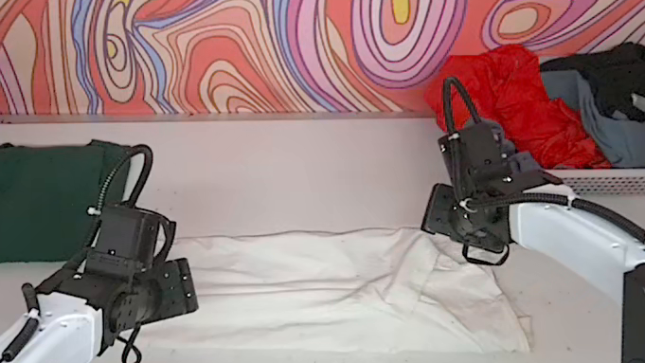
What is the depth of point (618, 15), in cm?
114.5
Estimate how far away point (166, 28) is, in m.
1.16
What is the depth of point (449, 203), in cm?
91.2
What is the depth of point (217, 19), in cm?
113.9
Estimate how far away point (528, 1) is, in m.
1.12
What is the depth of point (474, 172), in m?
0.79
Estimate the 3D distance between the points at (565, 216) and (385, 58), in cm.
61.4
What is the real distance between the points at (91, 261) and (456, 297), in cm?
53.7
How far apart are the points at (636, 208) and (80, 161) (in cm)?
90.6
